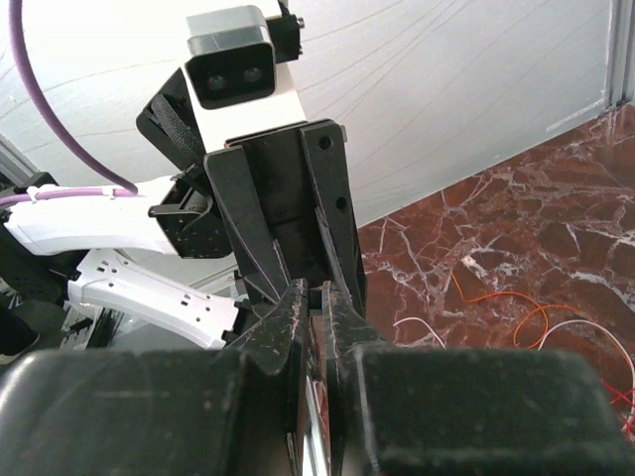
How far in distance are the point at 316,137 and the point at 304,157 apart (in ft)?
0.043

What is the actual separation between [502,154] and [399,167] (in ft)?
0.729

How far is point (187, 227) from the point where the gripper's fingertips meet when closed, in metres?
0.201

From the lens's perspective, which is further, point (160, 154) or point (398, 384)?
point (160, 154)

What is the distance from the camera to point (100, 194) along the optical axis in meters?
0.347

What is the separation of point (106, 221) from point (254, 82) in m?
0.228

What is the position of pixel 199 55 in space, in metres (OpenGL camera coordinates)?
(-0.053, 0.082, -0.170)

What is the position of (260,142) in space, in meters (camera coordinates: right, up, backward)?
(-0.031, 0.051, -0.199)

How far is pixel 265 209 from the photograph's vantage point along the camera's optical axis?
0.213 m

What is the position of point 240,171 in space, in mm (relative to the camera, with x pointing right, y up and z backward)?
(-40, 35, -196)

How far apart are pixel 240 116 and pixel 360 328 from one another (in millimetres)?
147

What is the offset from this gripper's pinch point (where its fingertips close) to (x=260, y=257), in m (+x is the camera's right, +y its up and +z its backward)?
(-0.027, 0.009, -0.067)

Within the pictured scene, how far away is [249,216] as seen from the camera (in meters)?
0.206

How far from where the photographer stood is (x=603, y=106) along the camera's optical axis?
75.9 centimetres

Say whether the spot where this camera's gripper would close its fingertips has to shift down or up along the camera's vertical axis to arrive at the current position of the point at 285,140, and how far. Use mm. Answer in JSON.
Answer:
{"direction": "up", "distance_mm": 70}

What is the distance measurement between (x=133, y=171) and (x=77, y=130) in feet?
0.326

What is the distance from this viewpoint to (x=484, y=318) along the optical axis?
1.727ft

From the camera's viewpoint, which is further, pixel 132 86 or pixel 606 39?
pixel 606 39

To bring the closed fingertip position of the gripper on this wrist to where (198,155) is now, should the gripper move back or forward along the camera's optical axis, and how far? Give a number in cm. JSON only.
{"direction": "forward", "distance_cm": 13.1}

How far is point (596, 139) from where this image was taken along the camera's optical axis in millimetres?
671

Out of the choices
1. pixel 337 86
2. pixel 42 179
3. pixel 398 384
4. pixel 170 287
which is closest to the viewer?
pixel 398 384

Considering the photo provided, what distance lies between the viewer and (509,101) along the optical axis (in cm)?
72.4

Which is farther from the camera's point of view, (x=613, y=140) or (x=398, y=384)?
(x=613, y=140)

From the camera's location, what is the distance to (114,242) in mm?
360

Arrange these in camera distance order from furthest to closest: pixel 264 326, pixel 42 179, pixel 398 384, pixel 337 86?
pixel 337 86 > pixel 42 179 > pixel 264 326 > pixel 398 384

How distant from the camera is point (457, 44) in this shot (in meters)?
0.641

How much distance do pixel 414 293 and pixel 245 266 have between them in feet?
1.374
